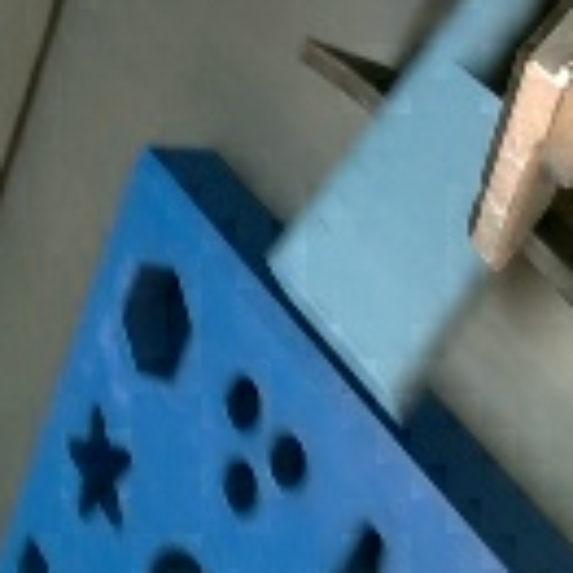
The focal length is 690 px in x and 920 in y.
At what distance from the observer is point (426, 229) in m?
0.199

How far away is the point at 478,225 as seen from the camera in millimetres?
134

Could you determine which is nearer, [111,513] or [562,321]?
[562,321]

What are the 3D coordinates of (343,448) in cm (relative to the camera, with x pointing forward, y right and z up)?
(26.6, 2.2, -4.6)

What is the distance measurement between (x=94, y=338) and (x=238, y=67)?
124 millimetres

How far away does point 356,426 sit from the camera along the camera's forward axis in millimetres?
262

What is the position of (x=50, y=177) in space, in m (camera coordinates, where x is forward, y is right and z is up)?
(0.428, -0.148, 0.052)

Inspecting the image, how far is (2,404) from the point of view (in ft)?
1.537

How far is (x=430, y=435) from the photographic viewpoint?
0.270 metres

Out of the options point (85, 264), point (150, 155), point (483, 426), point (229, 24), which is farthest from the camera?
point (85, 264)

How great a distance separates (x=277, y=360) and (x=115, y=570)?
0.127 metres

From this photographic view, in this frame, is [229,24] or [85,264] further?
[85,264]

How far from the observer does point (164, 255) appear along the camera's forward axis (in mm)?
311

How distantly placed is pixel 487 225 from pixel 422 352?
61 mm

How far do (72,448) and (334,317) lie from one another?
0.206 metres

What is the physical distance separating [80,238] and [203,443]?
6.26 inches

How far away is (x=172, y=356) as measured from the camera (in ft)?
1.114

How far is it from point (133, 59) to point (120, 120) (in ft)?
0.091

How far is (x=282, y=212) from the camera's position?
13.14 inches

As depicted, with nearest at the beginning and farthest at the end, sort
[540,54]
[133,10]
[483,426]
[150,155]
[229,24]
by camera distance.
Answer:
[540,54] < [483,426] < [150,155] < [229,24] < [133,10]

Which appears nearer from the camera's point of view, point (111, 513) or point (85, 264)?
point (111, 513)

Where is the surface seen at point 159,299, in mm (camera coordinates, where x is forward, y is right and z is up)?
(346, -63, -4)

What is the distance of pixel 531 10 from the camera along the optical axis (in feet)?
0.725
